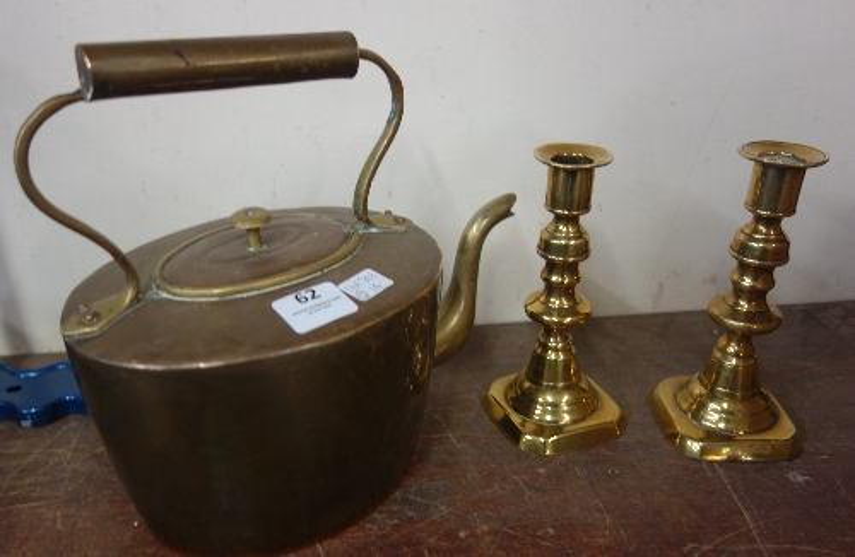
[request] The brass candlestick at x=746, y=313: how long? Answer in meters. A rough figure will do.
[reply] 0.19
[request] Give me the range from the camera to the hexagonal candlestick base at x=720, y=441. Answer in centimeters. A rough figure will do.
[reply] 50
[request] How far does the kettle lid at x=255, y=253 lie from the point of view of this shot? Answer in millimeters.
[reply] 436
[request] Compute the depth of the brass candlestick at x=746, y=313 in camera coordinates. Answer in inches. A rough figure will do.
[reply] 20
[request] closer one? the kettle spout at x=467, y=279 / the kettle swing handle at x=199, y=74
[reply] kettle swing handle
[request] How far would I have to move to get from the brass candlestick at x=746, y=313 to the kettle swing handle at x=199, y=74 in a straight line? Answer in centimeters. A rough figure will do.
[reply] 32
